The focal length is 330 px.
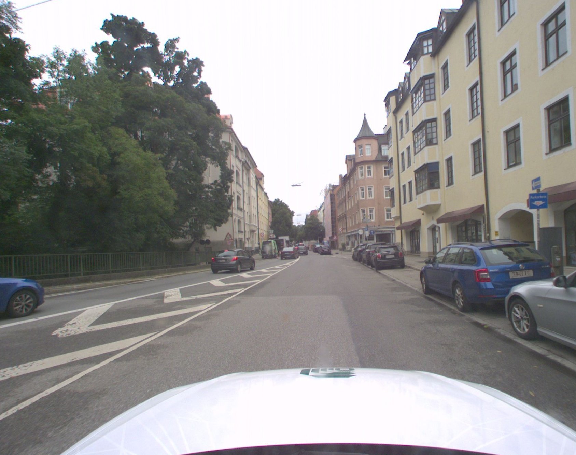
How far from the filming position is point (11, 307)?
8.15 meters

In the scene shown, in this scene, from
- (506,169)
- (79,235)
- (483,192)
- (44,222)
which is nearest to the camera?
(506,169)

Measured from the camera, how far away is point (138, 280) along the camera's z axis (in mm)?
17578

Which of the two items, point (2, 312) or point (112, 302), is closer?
point (2, 312)

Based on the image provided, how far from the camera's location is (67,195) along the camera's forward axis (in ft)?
68.4

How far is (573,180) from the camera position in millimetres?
11112

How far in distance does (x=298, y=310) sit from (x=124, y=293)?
7692 millimetres

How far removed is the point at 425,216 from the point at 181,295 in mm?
21178

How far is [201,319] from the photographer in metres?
7.28

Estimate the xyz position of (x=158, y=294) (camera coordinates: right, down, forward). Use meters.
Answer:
(-4.37, 2.31, 11.88)

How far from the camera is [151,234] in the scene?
28188 mm

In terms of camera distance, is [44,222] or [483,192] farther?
[44,222]

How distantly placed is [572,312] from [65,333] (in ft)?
26.6

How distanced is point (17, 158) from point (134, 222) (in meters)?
12.9

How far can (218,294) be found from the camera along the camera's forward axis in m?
11.3

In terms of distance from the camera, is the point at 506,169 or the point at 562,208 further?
the point at 506,169

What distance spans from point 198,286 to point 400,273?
31.6 feet

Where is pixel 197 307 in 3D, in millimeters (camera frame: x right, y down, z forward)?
(-2308, 2071, 8907)

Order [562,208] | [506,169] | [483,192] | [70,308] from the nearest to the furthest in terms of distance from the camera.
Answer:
[70,308] < [562,208] < [506,169] < [483,192]

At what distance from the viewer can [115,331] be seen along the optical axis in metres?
6.58

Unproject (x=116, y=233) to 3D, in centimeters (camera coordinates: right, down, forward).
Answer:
(-1162, 47, 2423)

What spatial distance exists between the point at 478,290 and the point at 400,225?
2632cm

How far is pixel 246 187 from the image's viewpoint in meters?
61.5
